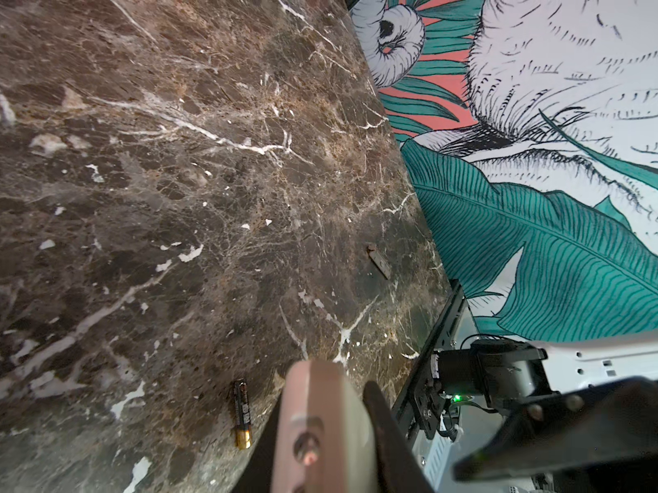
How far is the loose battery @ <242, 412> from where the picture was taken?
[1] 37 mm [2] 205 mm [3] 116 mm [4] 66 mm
[2] 205 mm
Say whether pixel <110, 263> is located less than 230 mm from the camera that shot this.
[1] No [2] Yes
[2] Yes
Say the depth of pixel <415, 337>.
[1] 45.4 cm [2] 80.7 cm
[1] 45.4 cm
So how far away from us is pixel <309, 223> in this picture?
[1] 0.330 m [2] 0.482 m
[1] 0.330 m
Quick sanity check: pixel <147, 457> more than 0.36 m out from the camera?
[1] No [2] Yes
[1] No
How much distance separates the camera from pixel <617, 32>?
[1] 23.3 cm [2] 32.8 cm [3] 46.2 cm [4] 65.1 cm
[3] 46.2 cm
